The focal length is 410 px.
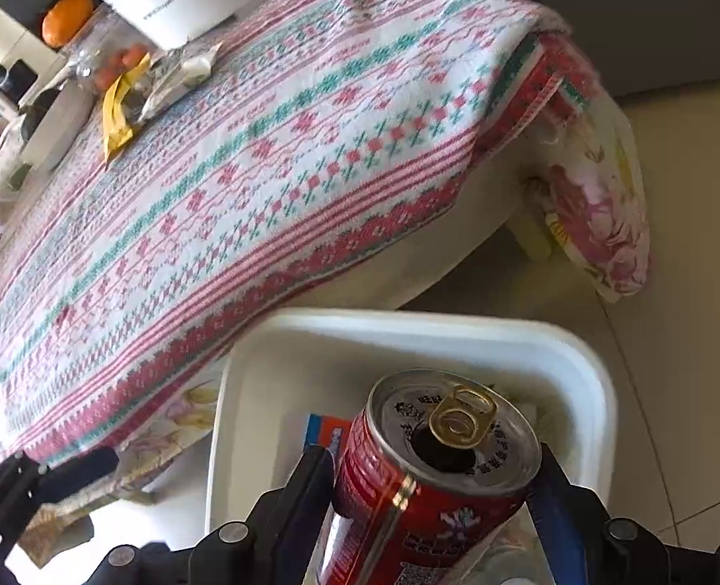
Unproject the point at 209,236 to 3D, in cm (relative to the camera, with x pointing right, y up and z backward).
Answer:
(-8.7, 3.4, -22.1)

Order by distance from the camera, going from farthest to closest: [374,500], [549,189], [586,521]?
[549,189] > [374,500] > [586,521]

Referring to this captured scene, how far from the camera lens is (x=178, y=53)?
0.342 meters

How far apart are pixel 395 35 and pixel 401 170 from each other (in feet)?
0.368

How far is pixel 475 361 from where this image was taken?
0.229m

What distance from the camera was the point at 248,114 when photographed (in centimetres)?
25.4

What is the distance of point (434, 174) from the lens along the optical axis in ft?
0.590

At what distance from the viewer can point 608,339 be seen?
380 millimetres

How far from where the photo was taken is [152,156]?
1.013 ft

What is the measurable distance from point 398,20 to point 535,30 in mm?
103

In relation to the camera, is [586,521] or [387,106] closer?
[586,521]

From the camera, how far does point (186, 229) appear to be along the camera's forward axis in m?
0.237

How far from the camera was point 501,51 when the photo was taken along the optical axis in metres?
0.156

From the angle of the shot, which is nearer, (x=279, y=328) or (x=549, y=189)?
(x=279, y=328)

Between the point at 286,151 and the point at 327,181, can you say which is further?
the point at 286,151

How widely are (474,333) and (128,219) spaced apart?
10.83 inches

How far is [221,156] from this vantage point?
24.6 cm

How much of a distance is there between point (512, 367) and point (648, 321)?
0.885 feet

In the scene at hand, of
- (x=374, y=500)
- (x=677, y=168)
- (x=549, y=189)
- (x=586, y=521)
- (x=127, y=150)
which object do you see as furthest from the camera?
(x=677, y=168)

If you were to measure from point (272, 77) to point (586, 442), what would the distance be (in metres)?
0.301

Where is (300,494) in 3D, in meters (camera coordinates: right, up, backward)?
(-0.016, -0.049, -0.091)

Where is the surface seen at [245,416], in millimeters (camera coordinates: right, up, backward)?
(-76, -77, -247)

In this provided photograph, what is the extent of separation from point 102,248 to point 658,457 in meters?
0.570
